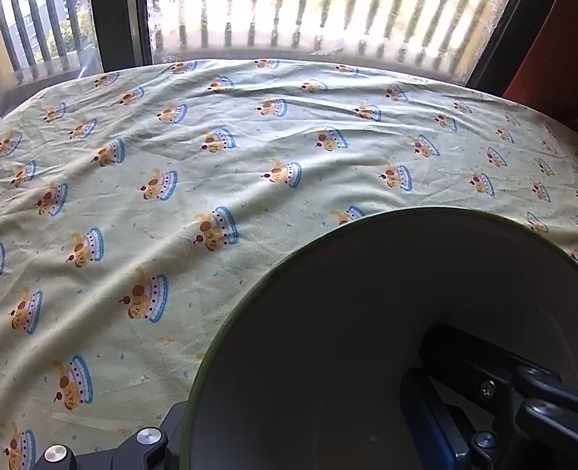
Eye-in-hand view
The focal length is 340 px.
**camera to the spot at column 373, row 264 longer than camera to the spot at column 233, row 286?**
no

**How far away from the viewer does the spot at column 79, row 73 sit?**
roughly 1653 mm

**what depth is the spot at column 327, row 142 at**
roughly 348 mm

**If you stretched a string from the spot at column 79, row 73 straight to the spot at column 373, row 264, how long would it be?**
roughly 2317 mm

**What is the depth separation between the spot at column 327, row 423 and the spot at column 234, row 267, the farther of the two?**
roughly 156 mm

**From this vantage point, how far off is the spot at column 224, row 271?**
roughly 250 mm

